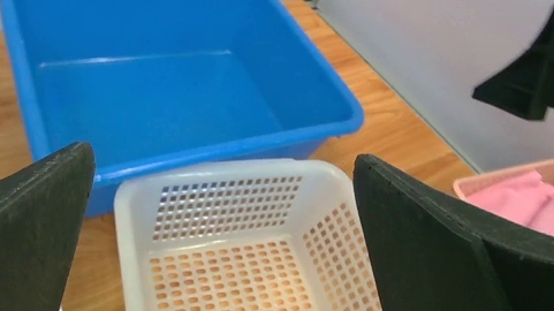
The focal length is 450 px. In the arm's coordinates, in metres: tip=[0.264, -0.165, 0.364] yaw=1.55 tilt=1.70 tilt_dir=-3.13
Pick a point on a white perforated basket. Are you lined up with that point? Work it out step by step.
White perforated basket: pixel (248, 274)
Going straight down, the gripper lands: below the picture
Offset right in the picture ≈ 0.126 m
Offset up in the picture ≈ 0.148 m
Picture right, in the arm's axes = (cos(yaw), sin(yaw)) = (cos(1.55), sin(1.55)) = (0.021, 1.000)
Picture up, in the arm's axes = (-sin(yaw), cos(yaw)) = (-1.000, 0.021)
Move = offset right * picture right + offset up * picture up = 0.126 * (0.021, 1.000) + 0.148 * (-1.000, 0.021) = (-0.145, 0.129) m
Goal = tip + move = (0.264, -0.165) + (-0.145, 0.129) = (0.119, -0.036) m
Distance to move = sqrt((-0.145)^2 + 0.129^2) = 0.194 m
Lined up (within 0.02 m)? 0.194 >= 0.02, so no
